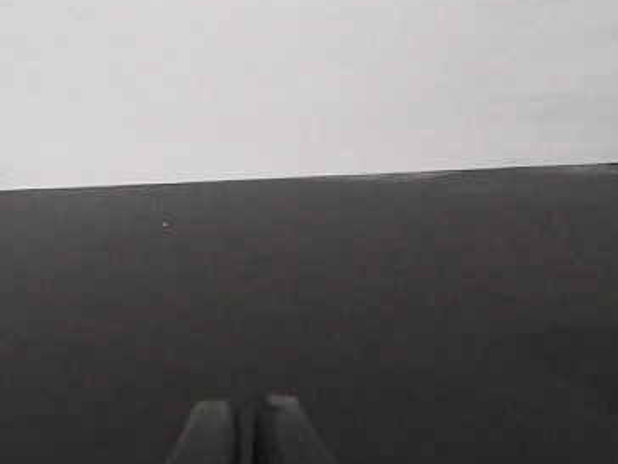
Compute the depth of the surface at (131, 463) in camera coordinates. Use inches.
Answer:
Approximately 16.7 in
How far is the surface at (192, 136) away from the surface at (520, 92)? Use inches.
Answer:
Approximately 13.1 in
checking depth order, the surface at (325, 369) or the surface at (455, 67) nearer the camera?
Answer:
The surface at (325, 369)
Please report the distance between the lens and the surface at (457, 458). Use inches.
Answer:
Approximately 16.9 in
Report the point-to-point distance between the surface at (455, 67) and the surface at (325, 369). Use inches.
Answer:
Approximately 17.4 in
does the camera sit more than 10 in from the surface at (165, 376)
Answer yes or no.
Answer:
Yes
